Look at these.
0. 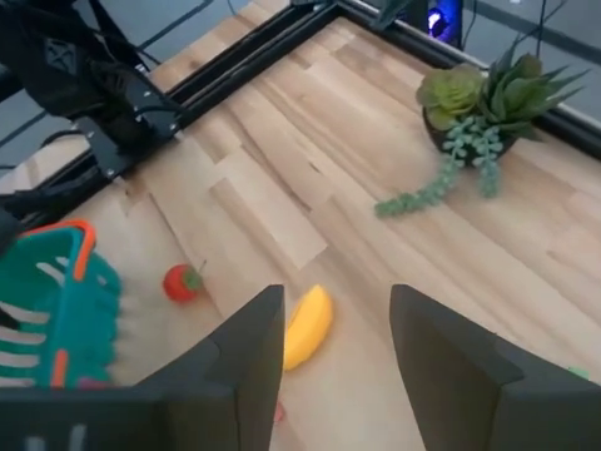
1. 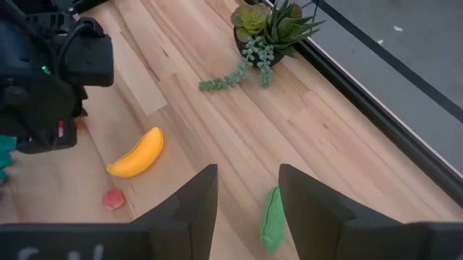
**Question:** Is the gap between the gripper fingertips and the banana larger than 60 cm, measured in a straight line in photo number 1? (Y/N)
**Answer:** N

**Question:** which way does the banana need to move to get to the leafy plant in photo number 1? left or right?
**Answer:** Right

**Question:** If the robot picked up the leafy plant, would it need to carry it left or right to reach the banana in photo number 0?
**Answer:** Left

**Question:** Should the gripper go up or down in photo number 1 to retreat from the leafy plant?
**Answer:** Down

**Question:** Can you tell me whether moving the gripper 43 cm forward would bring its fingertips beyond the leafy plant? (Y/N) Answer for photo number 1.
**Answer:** Y

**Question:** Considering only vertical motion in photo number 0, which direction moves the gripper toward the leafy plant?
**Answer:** Up

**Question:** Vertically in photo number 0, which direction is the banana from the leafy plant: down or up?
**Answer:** Down

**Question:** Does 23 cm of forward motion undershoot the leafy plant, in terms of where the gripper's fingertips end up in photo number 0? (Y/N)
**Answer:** Y

